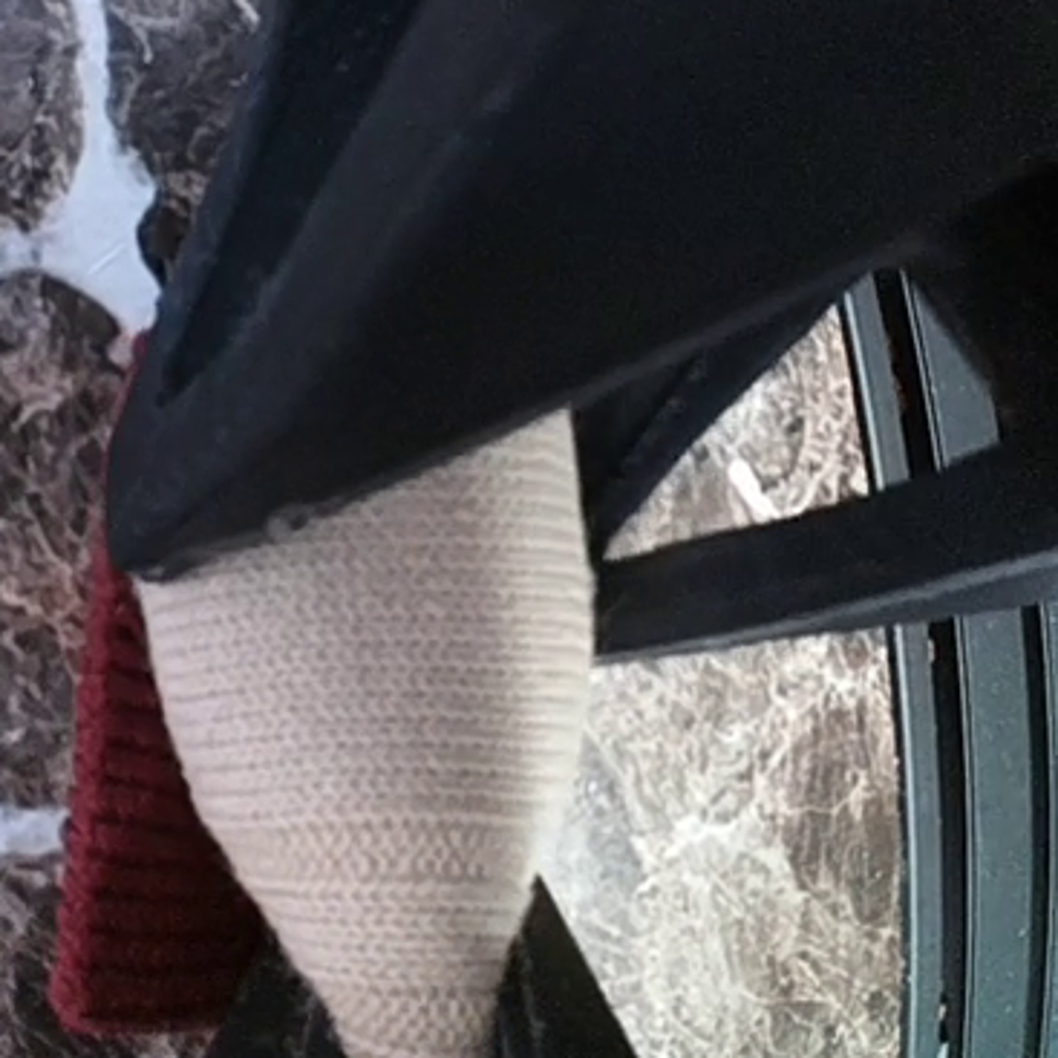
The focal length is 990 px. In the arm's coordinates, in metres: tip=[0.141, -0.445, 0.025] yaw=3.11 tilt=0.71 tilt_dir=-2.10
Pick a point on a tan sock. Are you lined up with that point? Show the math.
Tan sock: pixel (376, 673)
Spot straight below the gripper: (358, 865)
Gap right in the picture ≈ -0.012 m
Gap up in the picture ≈ 0.027 m
Picture right, in the arm's axes = (cos(yaw), sin(yaw)) = (cos(3.11), sin(3.11)) = (-1.000, 0.032)
Picture up, in the arm's axes = (-sin(yaw), cos(yaw)) = (-0.032, -1.000)
Move = gap right × picture right + gap up × picture up = -0.012 × (-1.000, 0.032) + 0.027 × (-0.032, -1.000) = (0.011, -0.027) m
Goal = tip + move = (0.141, -0.445) + (0.011, -0.027) = (0.152, -0.472) m
Distance to move = √(0.011² + (-0.027)²) = 0.029 m
Lined up (within 0.02 m)? 0.029 ≥ 0.02, so no
